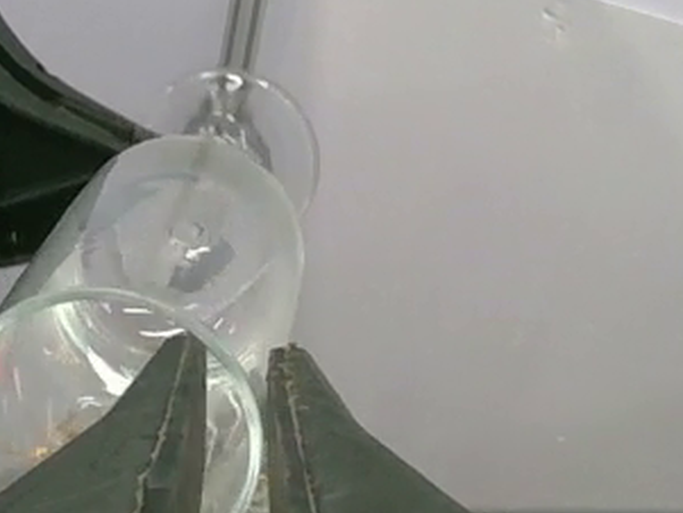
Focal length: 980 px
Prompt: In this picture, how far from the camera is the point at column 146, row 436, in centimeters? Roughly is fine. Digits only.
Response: 10

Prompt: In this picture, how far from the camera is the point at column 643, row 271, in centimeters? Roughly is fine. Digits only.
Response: 79

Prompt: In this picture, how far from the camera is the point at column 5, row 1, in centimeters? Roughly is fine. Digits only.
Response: 88

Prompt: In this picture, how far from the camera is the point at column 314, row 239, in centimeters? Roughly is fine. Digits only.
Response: 105

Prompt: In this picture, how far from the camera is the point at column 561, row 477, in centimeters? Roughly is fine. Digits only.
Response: 86

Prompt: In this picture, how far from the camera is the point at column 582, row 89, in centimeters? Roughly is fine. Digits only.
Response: 81

